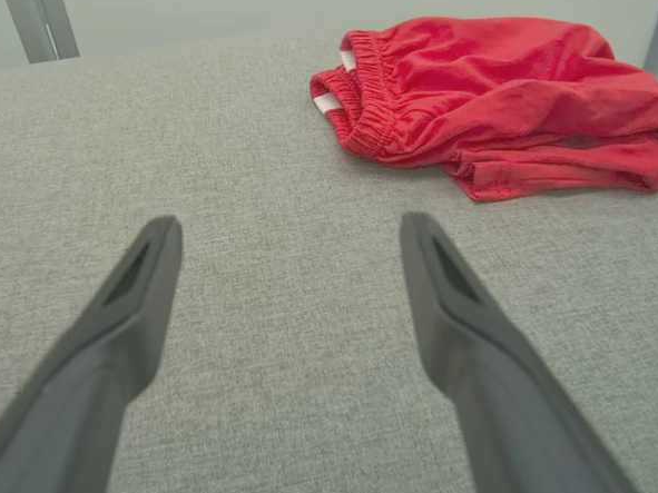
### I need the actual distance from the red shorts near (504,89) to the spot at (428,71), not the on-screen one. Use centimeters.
Somewhere around 5.7 cm.

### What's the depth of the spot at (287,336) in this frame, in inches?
Around 8.8 in.

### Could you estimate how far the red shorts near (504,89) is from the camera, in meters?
0.277 m, roughly.

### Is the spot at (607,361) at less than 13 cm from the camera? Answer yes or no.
No

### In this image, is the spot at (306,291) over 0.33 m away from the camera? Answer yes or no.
No

